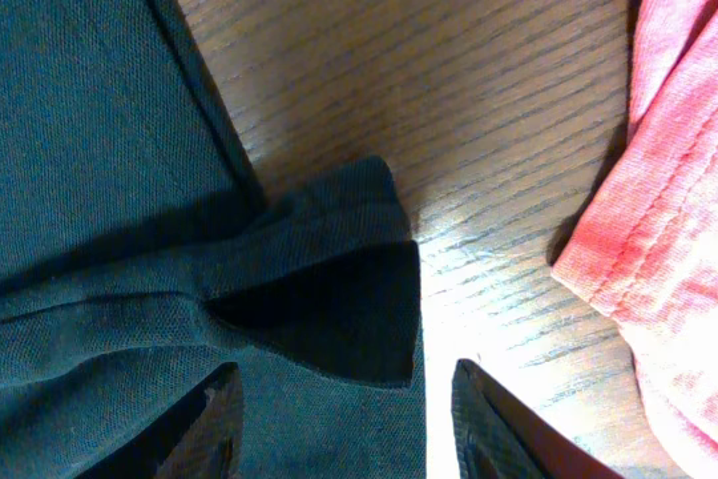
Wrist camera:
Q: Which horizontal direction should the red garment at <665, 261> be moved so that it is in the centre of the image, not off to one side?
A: Left.
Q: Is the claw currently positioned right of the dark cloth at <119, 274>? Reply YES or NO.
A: YES.
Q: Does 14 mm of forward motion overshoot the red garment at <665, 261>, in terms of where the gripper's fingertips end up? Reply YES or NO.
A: NO.
